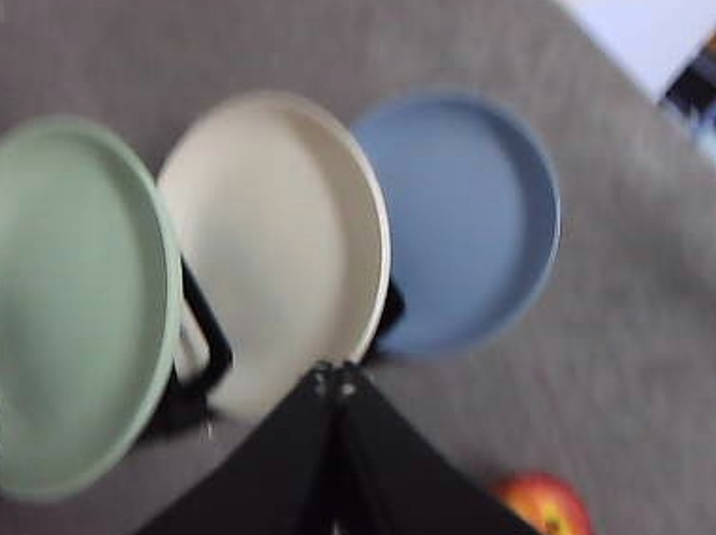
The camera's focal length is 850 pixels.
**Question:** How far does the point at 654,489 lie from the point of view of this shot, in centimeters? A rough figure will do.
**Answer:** The point at 654,489 sits about 69 centimeters away.

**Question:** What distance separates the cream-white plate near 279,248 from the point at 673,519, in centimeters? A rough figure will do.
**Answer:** They're about 38 centimeters apart.

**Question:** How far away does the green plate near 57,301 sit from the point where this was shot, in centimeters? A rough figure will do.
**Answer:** I'd estimate 46 centimeters.

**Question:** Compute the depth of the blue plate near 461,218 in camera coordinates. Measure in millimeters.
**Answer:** That's 619 millimeters.

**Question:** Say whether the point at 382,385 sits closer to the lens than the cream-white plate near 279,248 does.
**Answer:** No

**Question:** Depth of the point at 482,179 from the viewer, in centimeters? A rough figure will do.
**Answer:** 62 centimeters or so.

